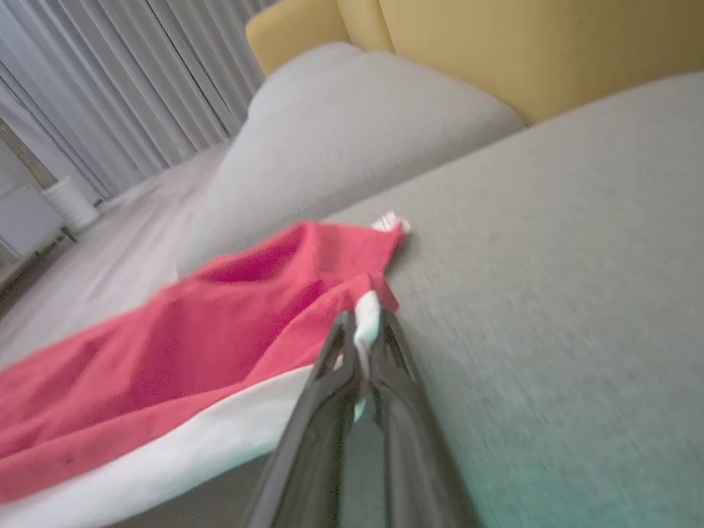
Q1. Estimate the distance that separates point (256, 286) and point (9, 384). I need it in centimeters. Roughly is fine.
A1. 18 centimeters.

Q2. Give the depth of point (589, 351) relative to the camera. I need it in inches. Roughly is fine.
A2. 6 inches.

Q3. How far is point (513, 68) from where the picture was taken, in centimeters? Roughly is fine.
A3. 54 centimeters.

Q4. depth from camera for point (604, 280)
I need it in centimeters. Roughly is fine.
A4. 17 centimeters.

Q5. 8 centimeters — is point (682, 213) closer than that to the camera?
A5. No.

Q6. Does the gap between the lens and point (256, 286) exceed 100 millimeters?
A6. Yes.

